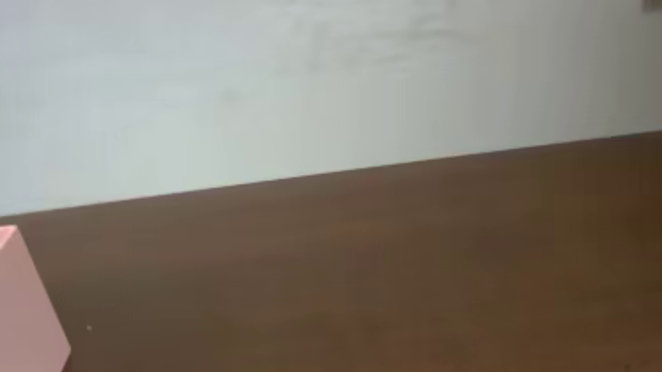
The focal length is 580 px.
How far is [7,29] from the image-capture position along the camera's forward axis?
56.2 cm

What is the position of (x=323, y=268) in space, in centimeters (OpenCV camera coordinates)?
(-0.6, 6.7, 46.3)

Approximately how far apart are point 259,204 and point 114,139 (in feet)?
0.571

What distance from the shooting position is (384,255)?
469 millimetres

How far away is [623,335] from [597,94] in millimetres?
342

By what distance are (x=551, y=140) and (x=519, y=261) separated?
0.247m

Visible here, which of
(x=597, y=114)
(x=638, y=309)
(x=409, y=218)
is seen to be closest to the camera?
(x=638, y=309)

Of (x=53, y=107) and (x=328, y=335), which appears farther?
(x=53, y=107)

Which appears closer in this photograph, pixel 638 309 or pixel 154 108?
pixel 638 309

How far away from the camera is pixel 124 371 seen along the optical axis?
377mm

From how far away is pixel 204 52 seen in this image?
1.909 feet

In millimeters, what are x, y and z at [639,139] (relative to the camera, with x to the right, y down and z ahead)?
(330, -49, 620)

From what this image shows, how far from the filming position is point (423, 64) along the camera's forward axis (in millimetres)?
599

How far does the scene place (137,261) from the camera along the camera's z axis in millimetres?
507

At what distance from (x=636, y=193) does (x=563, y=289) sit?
0.553ft

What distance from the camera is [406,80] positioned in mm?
604

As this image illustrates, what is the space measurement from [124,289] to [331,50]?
0.998ft

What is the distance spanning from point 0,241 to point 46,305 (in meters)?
0.055

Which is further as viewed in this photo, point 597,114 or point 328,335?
point 597,114

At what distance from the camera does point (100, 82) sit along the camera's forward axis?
0.587 meters

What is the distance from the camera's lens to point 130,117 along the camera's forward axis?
60.4cm

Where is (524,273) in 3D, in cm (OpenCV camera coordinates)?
(14.4, 6.5, 42.4)

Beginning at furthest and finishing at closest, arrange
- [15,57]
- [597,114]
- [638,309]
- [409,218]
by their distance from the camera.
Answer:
[597,114] → [15,57] → [409,218] → [638,309]
